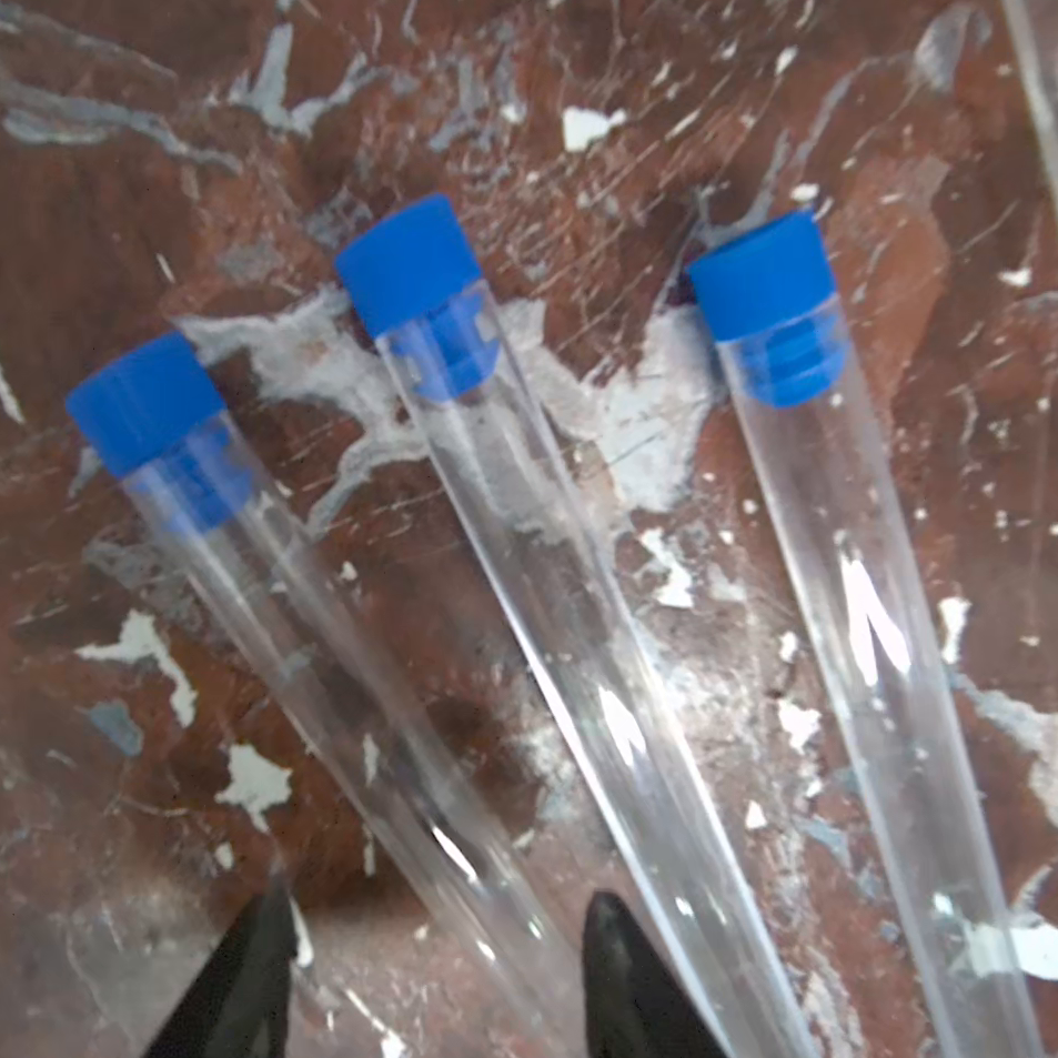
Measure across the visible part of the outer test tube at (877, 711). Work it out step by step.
Physical size ≈ 1.9 cm
Edge pixels: (839, 724), (948, 690)
Apparent size = √((948 − 839)² + (724 − 690)²) = 114 px
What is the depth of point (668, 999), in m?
0.07
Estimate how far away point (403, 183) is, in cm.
9.6
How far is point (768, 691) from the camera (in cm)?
11.4
